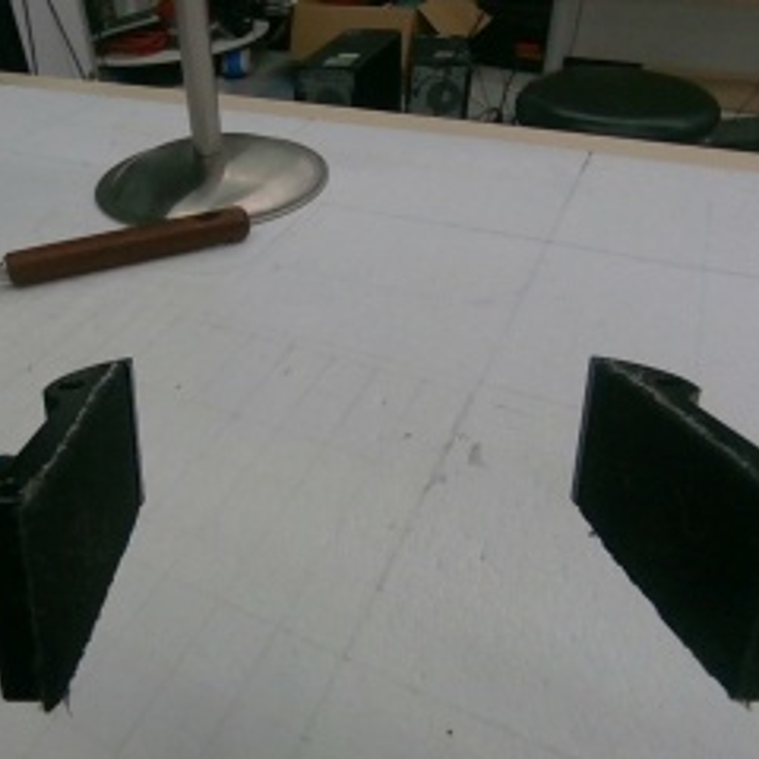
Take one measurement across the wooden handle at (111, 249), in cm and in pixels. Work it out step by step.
True size: about 12.5 cm
Opposite edges: (6, 271), (247, 221)
Size in pixels = sqrt((247 - 6)^2 + (271 - 221)^2) = 246 px
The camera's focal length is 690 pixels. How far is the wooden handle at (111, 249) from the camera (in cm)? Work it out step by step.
Distance = focal length * true size / size in pixels = 690 * 12.5 / 246 = 35.1 cm
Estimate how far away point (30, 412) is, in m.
0.27
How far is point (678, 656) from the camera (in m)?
0.18
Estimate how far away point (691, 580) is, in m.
0.08
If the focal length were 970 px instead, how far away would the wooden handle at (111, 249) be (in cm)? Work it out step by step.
Distance = focal length * true size / size in pixels = 970 * 12.5 / 246 = 49.3 cm
